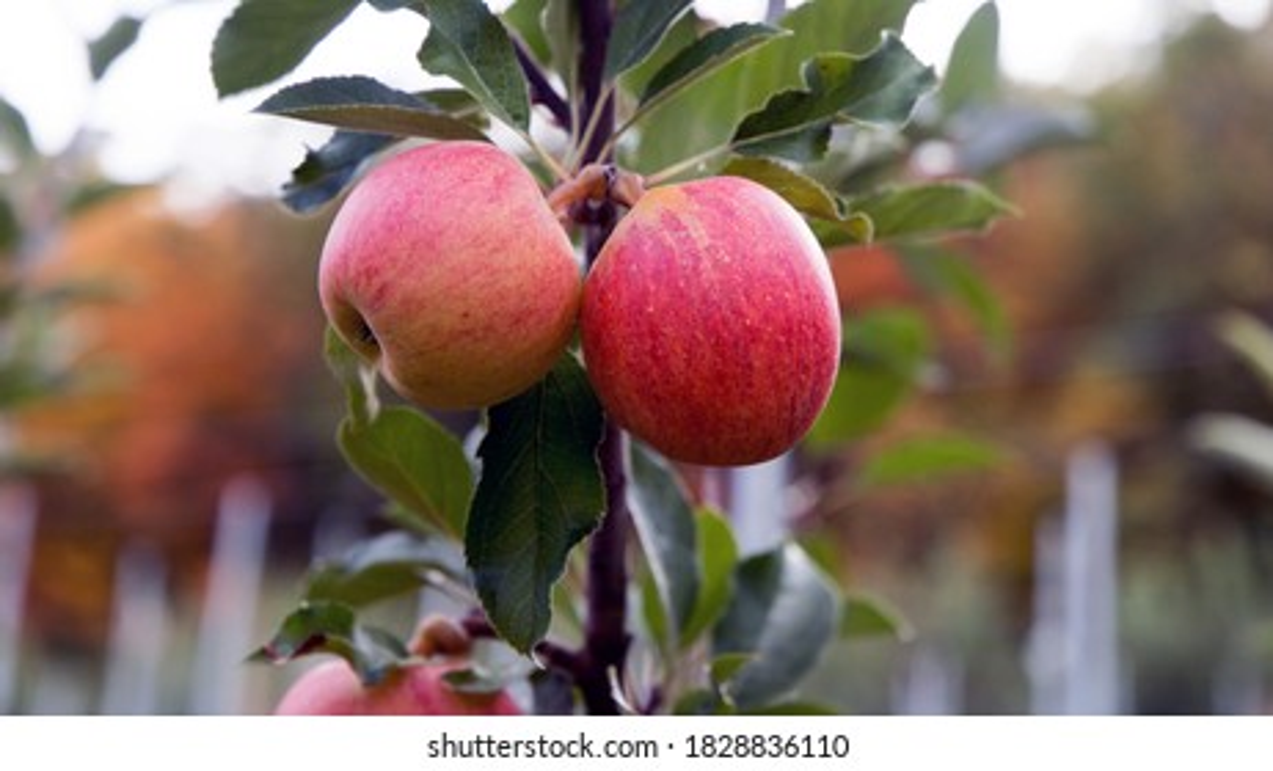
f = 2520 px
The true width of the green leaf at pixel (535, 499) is 4 centimeters.
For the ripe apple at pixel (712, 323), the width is 8 centimeters.
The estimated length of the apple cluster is 14 centimeters.
